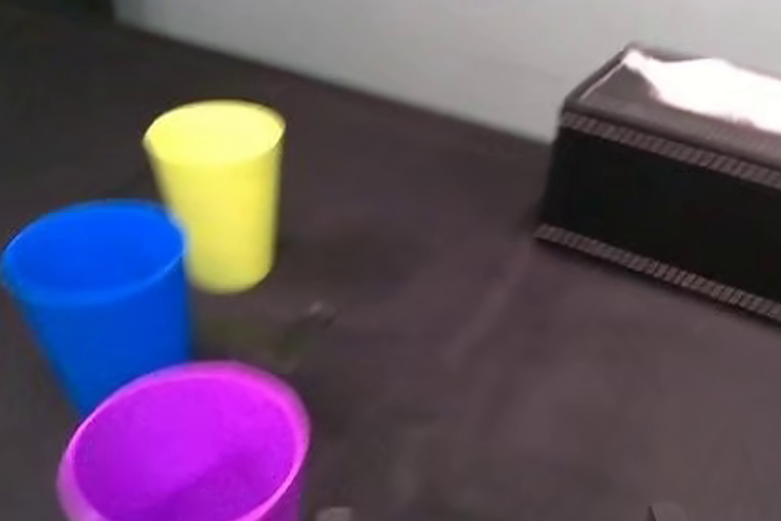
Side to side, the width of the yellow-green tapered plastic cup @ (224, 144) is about 0.054 meters.
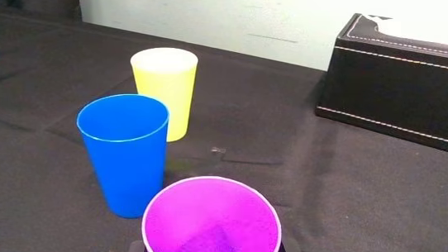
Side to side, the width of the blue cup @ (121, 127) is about 0.052 meters.
